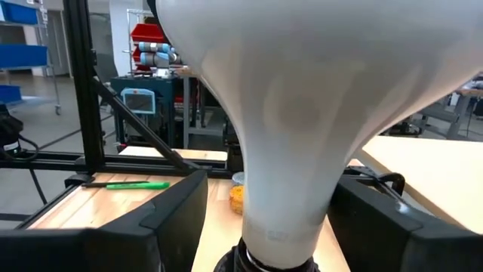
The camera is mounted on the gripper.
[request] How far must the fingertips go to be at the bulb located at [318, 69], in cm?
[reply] 6.2
